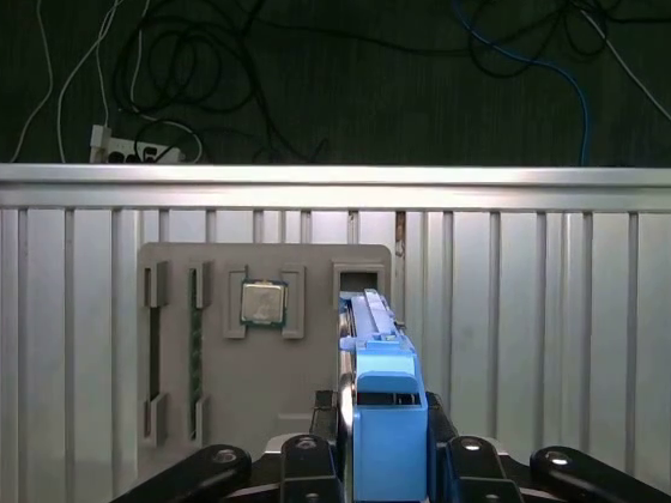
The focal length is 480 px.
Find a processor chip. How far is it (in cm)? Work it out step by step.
Location: (264, 297)
Opposite edges: (263, 280), (263, 325)
Apparent size = 325 - 280 = 45 px
True size ≈ 3.6 cm
Depth = focal length × true size / apparent size = 480 × 3.6 / 45 = 38.4 cm
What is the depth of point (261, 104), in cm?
123.3
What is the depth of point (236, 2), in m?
1.23
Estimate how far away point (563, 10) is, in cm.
124.2
